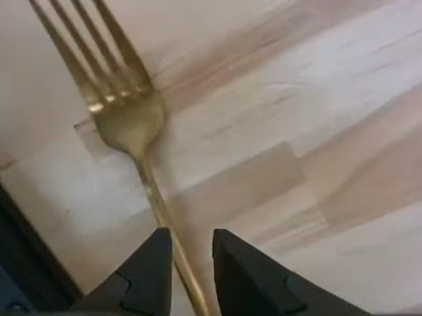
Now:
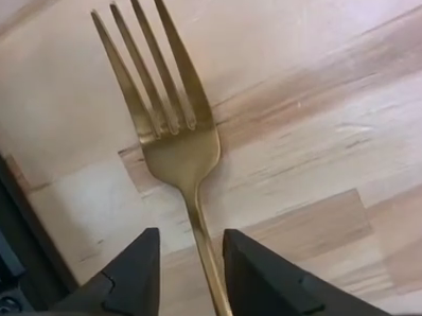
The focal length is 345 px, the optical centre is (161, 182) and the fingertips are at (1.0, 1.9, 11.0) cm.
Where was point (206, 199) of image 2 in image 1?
[155, 163]
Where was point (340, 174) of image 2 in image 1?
[273, 128]
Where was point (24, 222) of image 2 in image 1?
out of view
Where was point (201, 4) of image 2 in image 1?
out of view
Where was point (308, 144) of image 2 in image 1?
[241, 103]
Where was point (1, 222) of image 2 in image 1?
out of view
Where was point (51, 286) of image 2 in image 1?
[24, 254]
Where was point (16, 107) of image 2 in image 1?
out of view
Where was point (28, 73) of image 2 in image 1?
out of view
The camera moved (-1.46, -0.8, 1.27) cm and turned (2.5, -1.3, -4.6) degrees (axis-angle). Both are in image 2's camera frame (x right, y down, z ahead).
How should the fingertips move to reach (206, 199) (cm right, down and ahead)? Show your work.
Match in image 1: (155, 163)
Lens distortion: small
Corrected for the turn = (155, 163) rotated by (-2.5, 1.3, 4.6) degrees = (164, 178)
Shift in x = 164 - 206 = -42 px
Pixels from centre = 164 - 161 = 3 px
Depth = (focal length * move right - pixels from centre * move ahead) / shift = (345 * (-1.46) - 3 * 1.27) / (-42) = (-503.7 - 3.81) / (-42) = -507.51 / (-42) = 12.1 cm
Right of the camera = (x - centre x) * depth / focal length = (206 - 161) * 12.1 / 345 = 1.6 cm
Down from the camera = (y - centre y) * depth / focal length = (199 - 182) * 12.1 / 345 = 0.6 cm
From the fingertips = (right, down, depth) - fingertips = (1.6, 0.6, 12.1) - (1.0, 1.9, 11.0) = (0.6, -1.3, 1.1) cm
Between the fingers? no
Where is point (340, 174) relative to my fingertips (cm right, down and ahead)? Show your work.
Match in image 1: (273, 128)
Lens distortion: small
Corrected for the turn = (273, 128) rotated by (-2.5, 1.3, 4.6) degrees = (284, 152)
Shift in x = 284 - 340 = -56 px
Pixels from centre = 284 - 161 = 123 px
Depth = (focal length * move right - pixels from centre * move ahead) / shift = (345 * (-1.46) - 123 * 1.27) / (-56) = (-503.7 - 156.21) / (-56) = -659.91 / (-56) = 11.8 cm
Right of the camera = (x - centre x) * depth / focal length = (340 - 161) * 11.8 / 345 = 6.1 cm
Down from the camera = (y - centre y) * depth / focal length = (174 - 182) * 11.8 / 345 = -0.3 cm
From the fingertips = (right, down, depth) - fingertips = (6.1, -0.3, 11.8) - (1.0, 1.9, 11.0) = (5.1, -2.2, 0.8) cm
Between the fingers? no
